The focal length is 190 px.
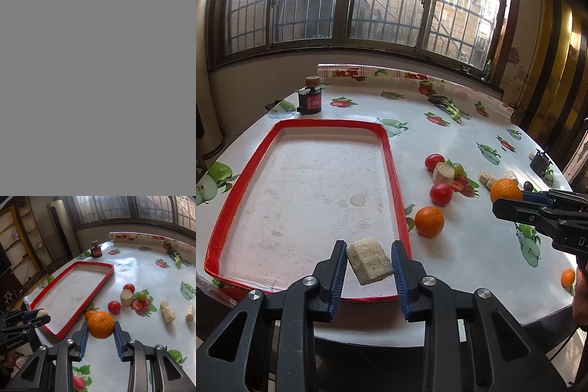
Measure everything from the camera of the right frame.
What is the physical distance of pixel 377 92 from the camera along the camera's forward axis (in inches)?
22.51

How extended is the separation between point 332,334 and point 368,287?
2.34 inches

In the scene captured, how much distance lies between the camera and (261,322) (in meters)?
0.048

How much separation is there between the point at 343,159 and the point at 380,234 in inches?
5.61

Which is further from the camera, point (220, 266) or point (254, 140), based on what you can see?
point (254, 140)

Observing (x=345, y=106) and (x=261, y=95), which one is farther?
(x=261, y=95)

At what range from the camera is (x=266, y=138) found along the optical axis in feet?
0.806

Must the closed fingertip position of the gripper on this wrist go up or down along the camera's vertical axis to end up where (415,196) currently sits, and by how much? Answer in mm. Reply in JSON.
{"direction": "up", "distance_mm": 36}

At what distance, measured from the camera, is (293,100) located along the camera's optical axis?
0.391 metres

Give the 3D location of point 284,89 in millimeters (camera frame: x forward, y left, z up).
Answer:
(1206, 889, 932)

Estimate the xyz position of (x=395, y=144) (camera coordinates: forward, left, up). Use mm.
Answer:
(353, -7, 100)

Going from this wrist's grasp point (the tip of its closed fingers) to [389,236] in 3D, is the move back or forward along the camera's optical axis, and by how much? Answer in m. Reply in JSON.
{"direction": "forward", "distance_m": 0.083}

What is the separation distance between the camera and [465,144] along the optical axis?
425mm

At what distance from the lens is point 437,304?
0.220 ft

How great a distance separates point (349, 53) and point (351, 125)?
121.1 centimetres

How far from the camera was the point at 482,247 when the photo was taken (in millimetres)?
231

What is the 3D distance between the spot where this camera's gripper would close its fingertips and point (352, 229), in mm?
82

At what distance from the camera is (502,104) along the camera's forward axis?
2.260 feet

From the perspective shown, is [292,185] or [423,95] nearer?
[292,185]

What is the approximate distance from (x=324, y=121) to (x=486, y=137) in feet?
1.555

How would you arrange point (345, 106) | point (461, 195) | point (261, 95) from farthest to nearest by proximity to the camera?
point (261, 95)
point (345, 106)
point (461, 195)

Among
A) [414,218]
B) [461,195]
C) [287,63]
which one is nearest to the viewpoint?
[414,218]

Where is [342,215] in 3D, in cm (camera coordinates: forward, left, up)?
(21.6, 5.9, -2.3)

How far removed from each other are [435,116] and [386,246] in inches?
17.66

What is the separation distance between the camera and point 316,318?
6.3 centimetres

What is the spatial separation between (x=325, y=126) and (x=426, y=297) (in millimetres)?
335

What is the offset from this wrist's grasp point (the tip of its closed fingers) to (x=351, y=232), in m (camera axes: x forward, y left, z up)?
(0.073, 0.029, -0.006)
